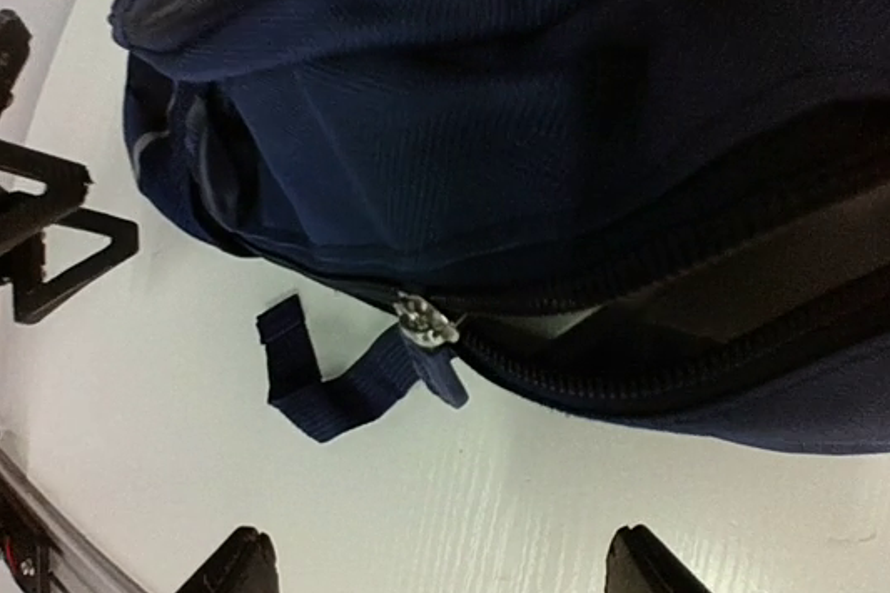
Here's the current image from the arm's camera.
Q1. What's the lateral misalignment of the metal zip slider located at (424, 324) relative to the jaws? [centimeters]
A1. 0.9 centimeters left

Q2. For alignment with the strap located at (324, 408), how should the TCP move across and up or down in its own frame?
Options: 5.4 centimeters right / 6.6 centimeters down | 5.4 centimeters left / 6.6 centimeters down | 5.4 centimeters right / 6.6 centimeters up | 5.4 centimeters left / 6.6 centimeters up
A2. 5.4 centimeters left / 6.6 centimeters down

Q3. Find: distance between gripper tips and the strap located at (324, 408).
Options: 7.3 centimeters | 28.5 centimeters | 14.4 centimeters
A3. 14.4 centimeters

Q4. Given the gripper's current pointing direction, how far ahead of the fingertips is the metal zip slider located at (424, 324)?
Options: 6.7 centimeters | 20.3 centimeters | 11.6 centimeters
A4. 6.7 centimeters

